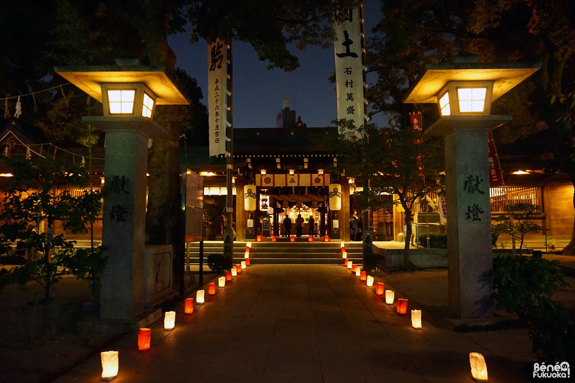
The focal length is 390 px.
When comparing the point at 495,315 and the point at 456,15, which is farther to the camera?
the point at 456,15

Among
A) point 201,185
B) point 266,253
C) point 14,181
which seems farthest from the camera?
point 266,253

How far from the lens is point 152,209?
10539 mm

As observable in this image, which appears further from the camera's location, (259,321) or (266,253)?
(266,253)

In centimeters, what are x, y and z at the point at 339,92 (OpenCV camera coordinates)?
(207, -393, 1534)

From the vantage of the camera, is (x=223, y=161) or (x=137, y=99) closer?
(x=137, y=99)

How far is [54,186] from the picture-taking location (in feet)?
22.3

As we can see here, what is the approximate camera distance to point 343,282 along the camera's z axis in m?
12.2

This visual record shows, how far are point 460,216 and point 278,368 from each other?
4293 millimetres

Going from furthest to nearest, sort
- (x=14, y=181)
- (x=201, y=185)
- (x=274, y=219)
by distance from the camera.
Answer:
(x=274, y=219) > (x=201, y=185) > (x=14, y=181)

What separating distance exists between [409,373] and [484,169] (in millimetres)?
4177

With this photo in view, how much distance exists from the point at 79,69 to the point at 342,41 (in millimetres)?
11077

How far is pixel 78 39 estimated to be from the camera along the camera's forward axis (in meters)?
12.3

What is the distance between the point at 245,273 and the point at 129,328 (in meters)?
7.91

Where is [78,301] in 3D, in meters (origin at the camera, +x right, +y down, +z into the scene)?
(-5.08, 2.68, 9.36)

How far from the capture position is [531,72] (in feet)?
22.4

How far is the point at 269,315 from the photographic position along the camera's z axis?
25.9 ft

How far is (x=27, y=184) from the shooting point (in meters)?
5.95

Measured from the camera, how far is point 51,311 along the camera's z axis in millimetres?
6203

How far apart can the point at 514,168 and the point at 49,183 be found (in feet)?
66.6

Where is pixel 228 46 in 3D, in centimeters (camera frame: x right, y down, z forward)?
(-235, -573, 1527)

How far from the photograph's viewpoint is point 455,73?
22.6ft

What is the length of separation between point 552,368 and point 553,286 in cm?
184
